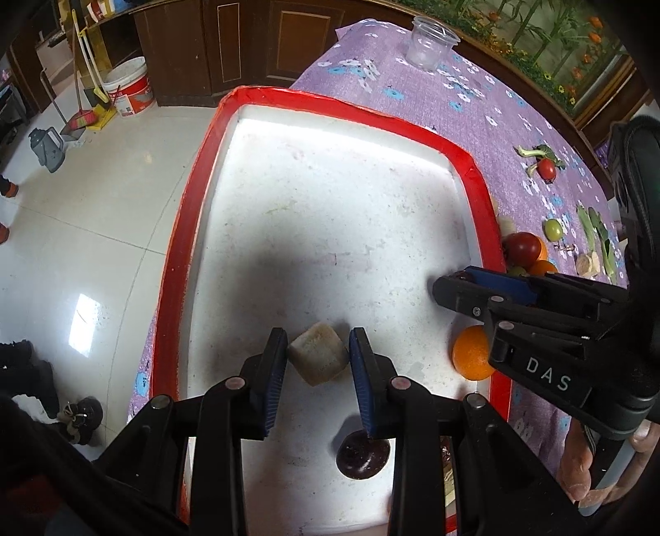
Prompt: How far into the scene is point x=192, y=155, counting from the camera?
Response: roughly 104.7 centimetres

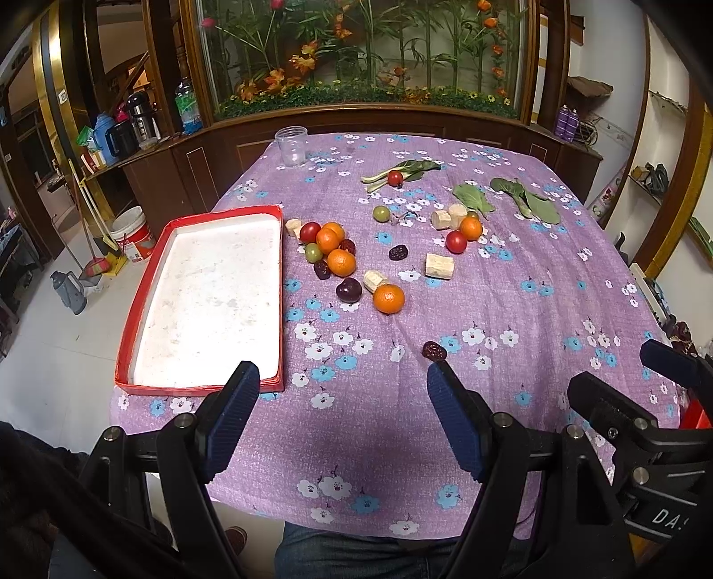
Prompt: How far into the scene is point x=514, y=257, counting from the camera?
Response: roughly 36.3 centimetres

